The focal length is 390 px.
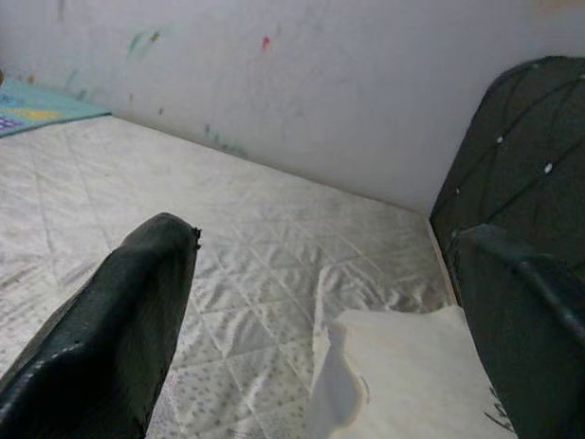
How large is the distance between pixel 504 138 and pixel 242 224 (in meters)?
0.641

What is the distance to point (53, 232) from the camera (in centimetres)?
72.4

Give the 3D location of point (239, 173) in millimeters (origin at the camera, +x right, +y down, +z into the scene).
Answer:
(-164, -145, 1213)

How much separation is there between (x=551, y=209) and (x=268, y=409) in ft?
1.786

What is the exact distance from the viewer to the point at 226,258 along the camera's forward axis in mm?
790

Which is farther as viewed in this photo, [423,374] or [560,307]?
[423,374]

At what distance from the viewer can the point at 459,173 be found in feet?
3.649

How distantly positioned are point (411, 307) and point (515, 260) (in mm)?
778

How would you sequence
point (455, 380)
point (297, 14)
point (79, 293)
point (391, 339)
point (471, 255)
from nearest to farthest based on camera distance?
point (79, 293), point (471, 255), point (455, 380), point (391, 339), point (297, 14)

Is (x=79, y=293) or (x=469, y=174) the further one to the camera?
(x=469, y=174)

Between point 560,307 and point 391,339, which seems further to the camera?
point 391,339

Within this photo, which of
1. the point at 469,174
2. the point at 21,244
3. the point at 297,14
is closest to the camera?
the point at 21,244

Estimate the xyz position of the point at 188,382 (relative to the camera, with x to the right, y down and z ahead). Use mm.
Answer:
(-139, 218, 519)

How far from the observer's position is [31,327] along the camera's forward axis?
1.736 feet

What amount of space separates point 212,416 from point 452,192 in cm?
90.7

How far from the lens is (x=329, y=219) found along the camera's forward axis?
1075 mm

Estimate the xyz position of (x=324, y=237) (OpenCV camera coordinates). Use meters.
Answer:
(0.083, 0.046, 0.980)

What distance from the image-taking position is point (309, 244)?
92.7 cm

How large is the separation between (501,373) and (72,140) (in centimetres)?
125.9

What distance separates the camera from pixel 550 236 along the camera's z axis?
615mm

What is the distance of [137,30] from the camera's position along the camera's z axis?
4.227 ft

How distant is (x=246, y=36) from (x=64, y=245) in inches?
33.70

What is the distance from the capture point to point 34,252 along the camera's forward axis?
2.179ft
